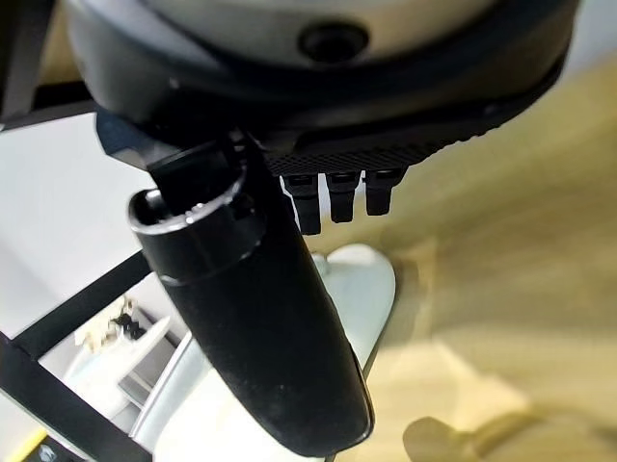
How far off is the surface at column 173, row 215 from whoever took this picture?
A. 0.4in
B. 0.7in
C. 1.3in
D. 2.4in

D

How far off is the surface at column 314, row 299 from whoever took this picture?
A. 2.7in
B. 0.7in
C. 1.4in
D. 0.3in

A

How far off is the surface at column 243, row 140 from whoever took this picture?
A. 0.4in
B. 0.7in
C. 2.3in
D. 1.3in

C

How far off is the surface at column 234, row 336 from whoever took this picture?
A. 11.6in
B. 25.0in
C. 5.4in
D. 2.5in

D

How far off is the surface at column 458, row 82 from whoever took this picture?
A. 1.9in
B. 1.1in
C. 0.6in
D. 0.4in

A

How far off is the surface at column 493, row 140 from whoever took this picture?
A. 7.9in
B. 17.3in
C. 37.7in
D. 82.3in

A

